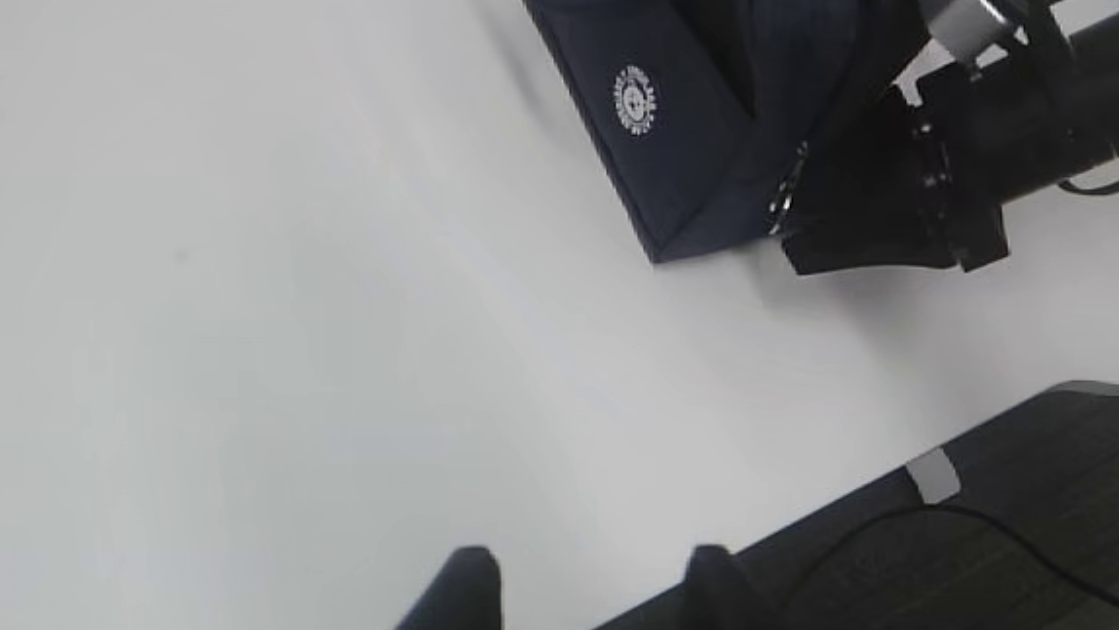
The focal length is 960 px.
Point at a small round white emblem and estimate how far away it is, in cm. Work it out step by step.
Position in the image: (634, 96)
Endpoints: (634, 65), (634, 135)
Size in pixels = 135 − 65 = 70 px
Real size ≈ 3.7 cm
Depth = focal length × real size / size in pixels = 960 × 3.7 / 70 = 50.7 cm
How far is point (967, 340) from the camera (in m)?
0.56
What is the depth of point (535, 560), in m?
0.48
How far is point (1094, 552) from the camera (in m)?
1.29
